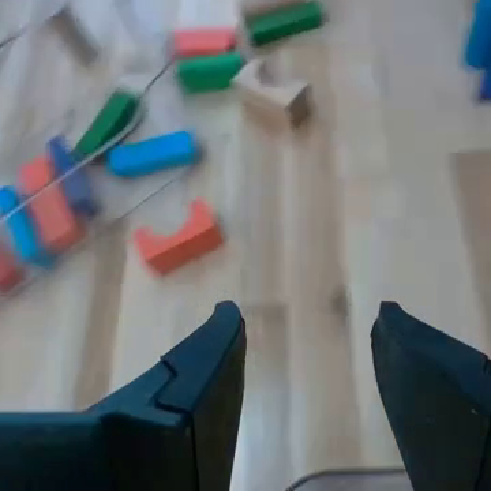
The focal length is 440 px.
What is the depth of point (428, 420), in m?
0.075
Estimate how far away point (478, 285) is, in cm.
30.2
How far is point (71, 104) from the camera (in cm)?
44.4
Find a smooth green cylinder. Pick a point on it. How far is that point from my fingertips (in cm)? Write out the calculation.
Where the fingertips would meet: pixel (307, 327), depth: about 11.0 cm
Smooth green cylinder: pixel (205, 72), depth: about 40.0 cm
Ahead = object depth - fingertip depth = 40.0 - 11.0 = 29.0 cm
Right of the fingertips: about -6.5 cm
Down from the fingertips: about -18.0 cm
Distance = sqrt(ahead^2 + right^2 + down^2) = sqrt(29.0^2 + (-6.5)^2 + (-18.0)^2) = 34.7 cm
